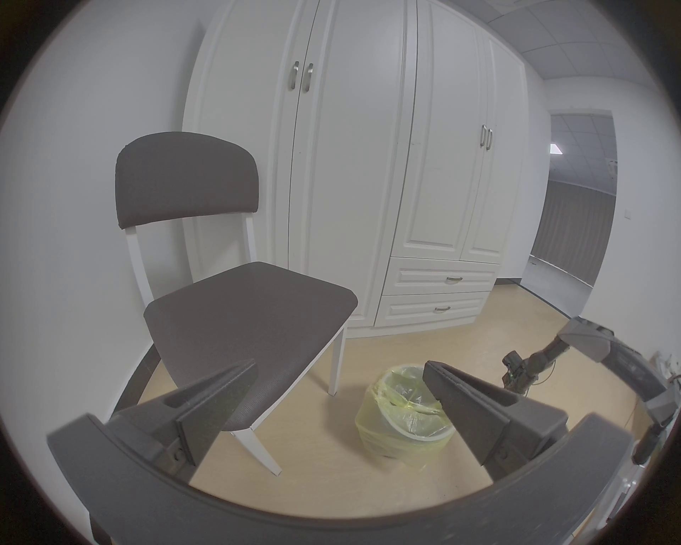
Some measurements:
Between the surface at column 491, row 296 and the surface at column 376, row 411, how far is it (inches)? 72.5 inches
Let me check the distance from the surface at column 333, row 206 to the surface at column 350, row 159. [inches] 6.7 inches
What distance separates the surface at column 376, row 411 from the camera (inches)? 14.3 inches
